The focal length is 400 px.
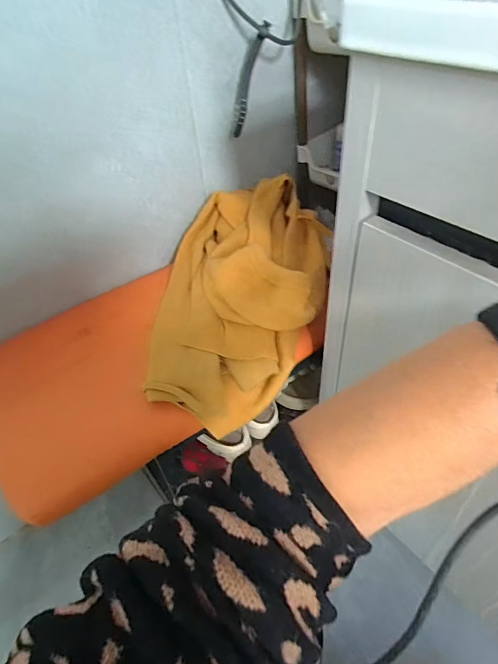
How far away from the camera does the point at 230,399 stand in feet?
1.610

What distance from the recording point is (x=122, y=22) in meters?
0.485

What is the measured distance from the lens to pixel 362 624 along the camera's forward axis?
69.3 cm

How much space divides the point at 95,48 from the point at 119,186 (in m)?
0.166

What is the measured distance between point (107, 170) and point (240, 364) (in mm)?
336

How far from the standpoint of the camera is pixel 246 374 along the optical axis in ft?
1.605

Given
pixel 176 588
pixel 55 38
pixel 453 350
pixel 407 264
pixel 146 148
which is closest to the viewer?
pixel 176 588

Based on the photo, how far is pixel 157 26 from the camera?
0.512 meters

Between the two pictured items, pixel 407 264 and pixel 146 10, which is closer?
pixel 407 264

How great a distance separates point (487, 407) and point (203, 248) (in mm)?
521

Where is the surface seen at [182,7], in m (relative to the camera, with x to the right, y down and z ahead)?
(-0.086, -0.423, 0.517)

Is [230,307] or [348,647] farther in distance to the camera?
[348,647]

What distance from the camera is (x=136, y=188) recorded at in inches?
23.78

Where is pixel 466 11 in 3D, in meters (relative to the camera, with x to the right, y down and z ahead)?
(0.122, -0.179, 0.222)

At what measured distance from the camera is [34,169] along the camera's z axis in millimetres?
517

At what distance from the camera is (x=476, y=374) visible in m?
0.160

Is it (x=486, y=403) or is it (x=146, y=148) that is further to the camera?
(x=146, y=148)

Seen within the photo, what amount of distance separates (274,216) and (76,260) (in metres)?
0.315

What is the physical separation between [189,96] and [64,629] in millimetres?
633

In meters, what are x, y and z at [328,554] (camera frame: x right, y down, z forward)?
(0.035, 0.099, 0.177)

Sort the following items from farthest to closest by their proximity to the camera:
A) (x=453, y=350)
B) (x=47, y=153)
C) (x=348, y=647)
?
(x=348, y=647) → (x=47, y=153) → (x=453, y=350)

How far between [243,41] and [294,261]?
13.43 inches

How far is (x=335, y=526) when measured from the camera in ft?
0.567
